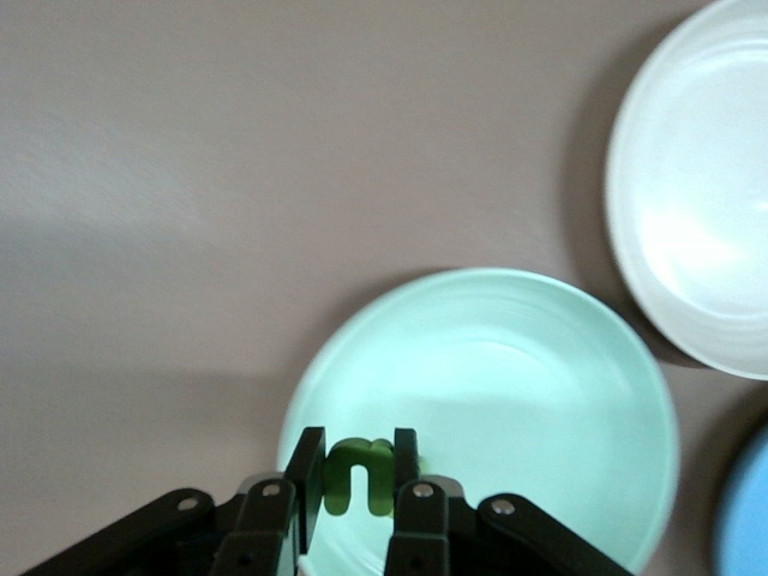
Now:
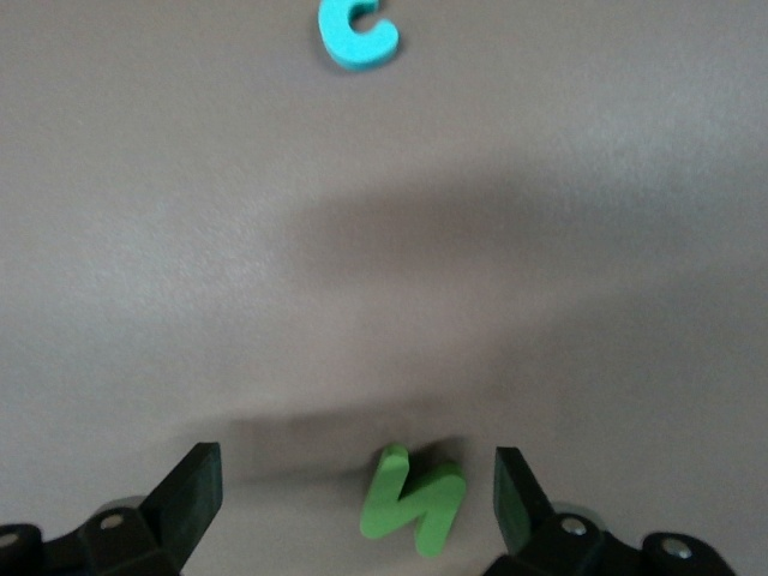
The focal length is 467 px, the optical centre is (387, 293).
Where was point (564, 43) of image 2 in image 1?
[36, 152]
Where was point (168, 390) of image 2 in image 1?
out of view
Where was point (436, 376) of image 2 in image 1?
out of view
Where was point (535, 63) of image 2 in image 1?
[11, 156]
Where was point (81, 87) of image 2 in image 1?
out of view
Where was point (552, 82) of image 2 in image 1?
[19, 172]
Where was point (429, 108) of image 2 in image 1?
out of view
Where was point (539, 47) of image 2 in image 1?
[17, 147]
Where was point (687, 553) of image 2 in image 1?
on the gripper
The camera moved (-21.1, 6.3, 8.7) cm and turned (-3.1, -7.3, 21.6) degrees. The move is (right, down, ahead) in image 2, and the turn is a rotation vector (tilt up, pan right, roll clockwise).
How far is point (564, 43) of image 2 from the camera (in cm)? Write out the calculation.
Same point in image 1: (36, 152)
Lens distortion: small
With the camera's turn undone = (36, 152) rotated by (3.1, 7.3, -21.6) degrees = (89, 257)
Disparity in x = 89 - 564 = -475 px
Pixels from centre = 89 - 387 = -298 px
Depth = (focal length × move right - pixels from centre × move ahead) / disparity = (467 × (-21.1) - (-298) × 8.7) / (-475) = (-9853.7 - (-2592.6)) / (-475) = -7261.1 / (-475) = 15.3 cm
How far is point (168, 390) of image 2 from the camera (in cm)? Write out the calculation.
Same point in image 1: out of view, so can't triangulate
Estimated depth ≈ 16.1 cm
